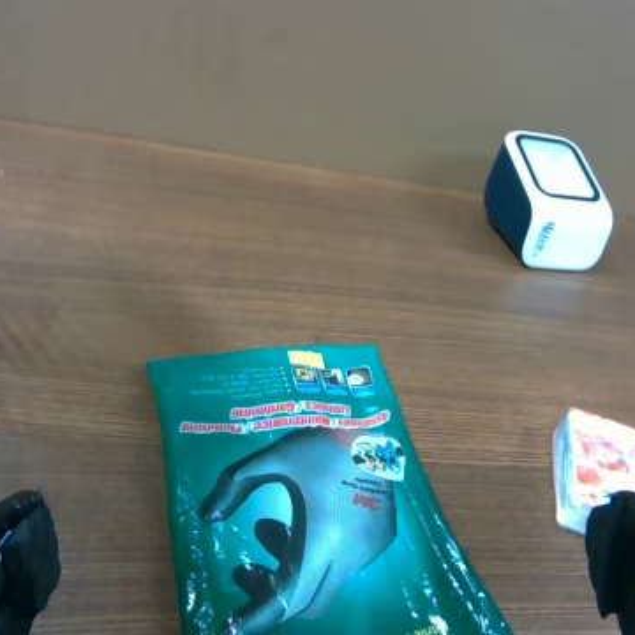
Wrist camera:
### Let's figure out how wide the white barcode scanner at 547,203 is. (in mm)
The white barcode scanner at 547,203 is roughly 119mm across.

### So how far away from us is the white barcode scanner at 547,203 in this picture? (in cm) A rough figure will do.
Looking through the camera, the white barcode scanner at 547,203 is about 51cm away.

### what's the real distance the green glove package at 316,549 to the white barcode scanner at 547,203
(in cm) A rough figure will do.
The distance separating the green glove package at 316,549 and the white barcode scanner at 547,203 is roughly 38cm.

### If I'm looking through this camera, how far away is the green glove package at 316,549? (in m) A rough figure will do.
In this image, the depth of the green glove package at 316,549 is roughly 0.24m.

